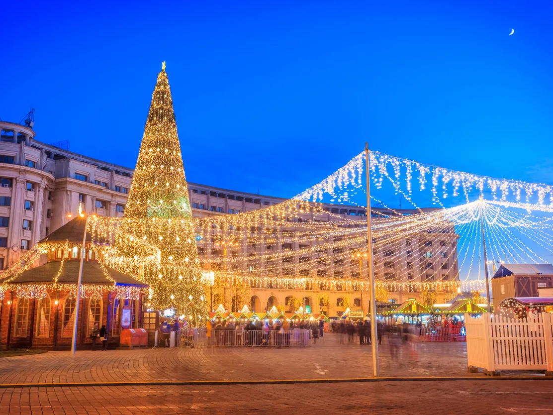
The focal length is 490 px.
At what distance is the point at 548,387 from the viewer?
13386 millimetres

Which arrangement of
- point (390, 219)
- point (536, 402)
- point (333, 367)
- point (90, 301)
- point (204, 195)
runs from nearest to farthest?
point (536, 402) → point (333, 367) → point (90, 301) → point (390, 219) → point (204, 195)

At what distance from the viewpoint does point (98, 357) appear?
69.4 feet

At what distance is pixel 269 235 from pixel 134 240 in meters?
45.6

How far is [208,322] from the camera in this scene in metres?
33.4

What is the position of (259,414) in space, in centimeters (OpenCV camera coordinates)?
(-32, 383, 908)

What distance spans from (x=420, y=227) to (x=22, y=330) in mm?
25368

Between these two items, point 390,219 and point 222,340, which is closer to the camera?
point 222,340

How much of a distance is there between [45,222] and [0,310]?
36.2 m

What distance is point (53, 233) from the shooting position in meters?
30.4

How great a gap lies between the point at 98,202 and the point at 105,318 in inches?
1614

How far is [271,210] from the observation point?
27.0 meters

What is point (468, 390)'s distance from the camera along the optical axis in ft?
41.0

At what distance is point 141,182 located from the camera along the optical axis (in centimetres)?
3192

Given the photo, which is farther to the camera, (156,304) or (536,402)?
(156,304)

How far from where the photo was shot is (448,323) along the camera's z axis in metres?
48.3

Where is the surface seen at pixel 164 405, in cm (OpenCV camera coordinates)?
(-229, 405, 1000)

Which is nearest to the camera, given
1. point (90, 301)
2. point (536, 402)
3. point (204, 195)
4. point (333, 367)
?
point (536, 402)

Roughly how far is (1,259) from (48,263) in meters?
30.2

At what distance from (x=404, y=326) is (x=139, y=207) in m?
19.4

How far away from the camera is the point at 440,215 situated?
86.6 feet

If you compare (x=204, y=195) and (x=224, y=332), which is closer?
(x=224, y=332)

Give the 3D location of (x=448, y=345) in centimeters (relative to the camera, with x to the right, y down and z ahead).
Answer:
(1124, 903, 3238)
